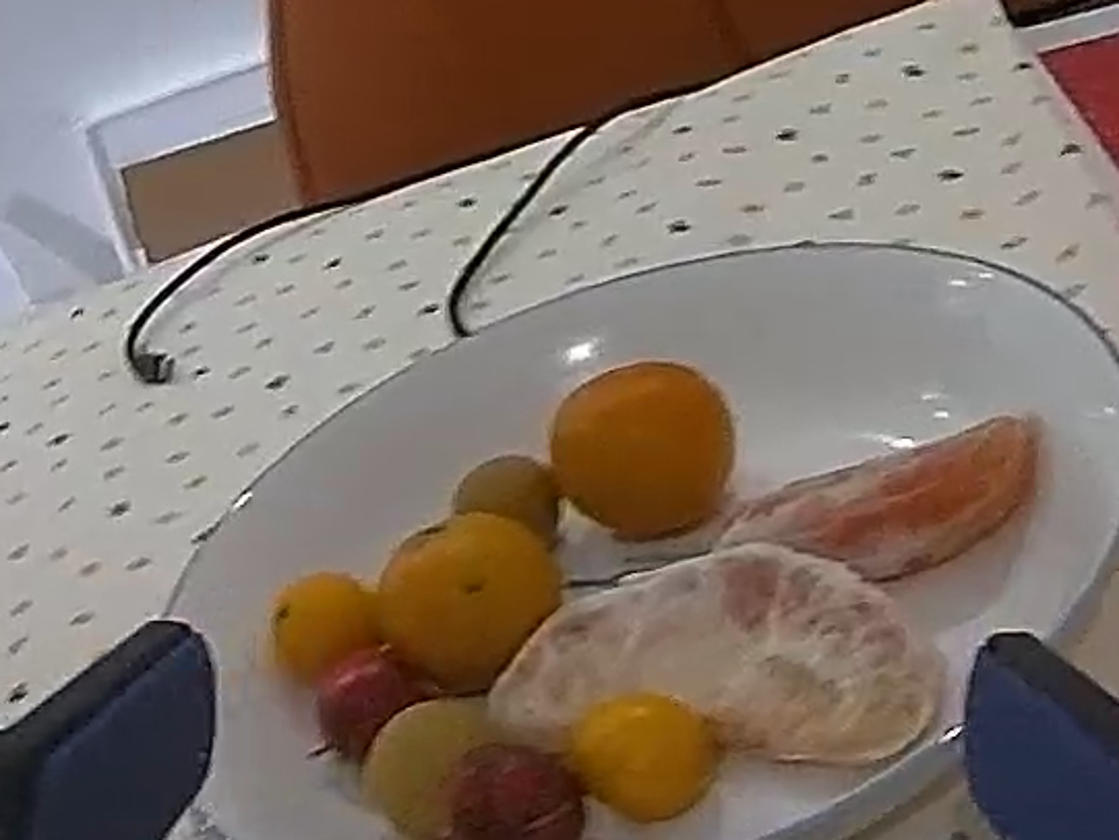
**Question:** Which way, left or right, should the white plate at (842, 348) be dragged across the image to reach the small yellow fruit at (646, 750)?
1: right
2: left
**Answer:** 2: left

**Question:** Is the small yellow fruit at (646, 750) thinner than 10 mm across?
1: No
2: Yes
**Answer:** 1: No

**Question:** If you start at the small yellow fruit at (646, 750) and move toward the white plate at (842, 348) in the picture, do you go down or up?
1: up
2: down
**Answer:** 1: up

**Question:** With the peeled segment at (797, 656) as the fixed target, is the white plate at (842, 348) moved down or up in the image?
1: down
2: up
**Answer:** 1: down

